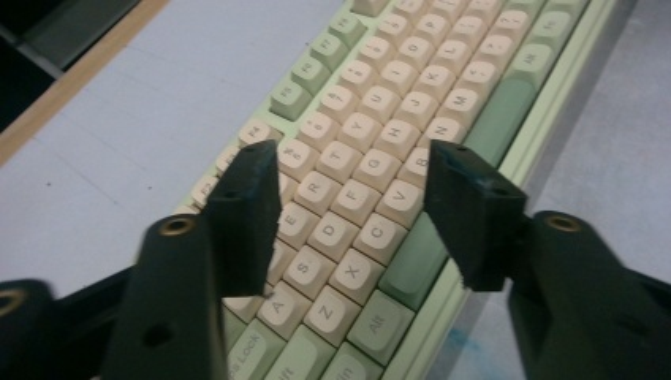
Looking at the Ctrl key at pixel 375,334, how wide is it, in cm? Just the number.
1.7
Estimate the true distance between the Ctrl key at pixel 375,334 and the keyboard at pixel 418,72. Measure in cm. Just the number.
13.2
